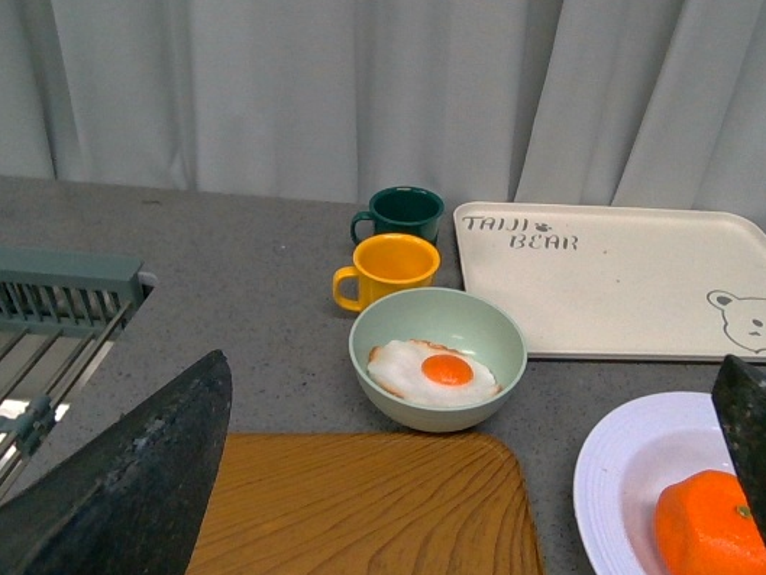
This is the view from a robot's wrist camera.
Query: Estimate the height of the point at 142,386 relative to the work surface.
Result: It's 0.0 cm up.
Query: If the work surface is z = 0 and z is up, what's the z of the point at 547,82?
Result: It's 17.6 cm up.
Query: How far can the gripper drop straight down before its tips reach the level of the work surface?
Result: I'd estimate 27.5 cm.
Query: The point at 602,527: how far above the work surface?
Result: It's 3.0 cm up.
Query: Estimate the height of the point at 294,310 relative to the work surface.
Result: Its height is 0.0 cm.
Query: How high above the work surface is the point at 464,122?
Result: It's 12.2 cm up.
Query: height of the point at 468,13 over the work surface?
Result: It's 23.9 cm up.
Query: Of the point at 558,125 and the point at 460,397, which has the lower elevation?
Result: The point at 460,397 is lower.
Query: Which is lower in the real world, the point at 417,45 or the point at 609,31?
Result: It's the point at 417,45.
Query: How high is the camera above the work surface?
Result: It's 34.5 cm up.
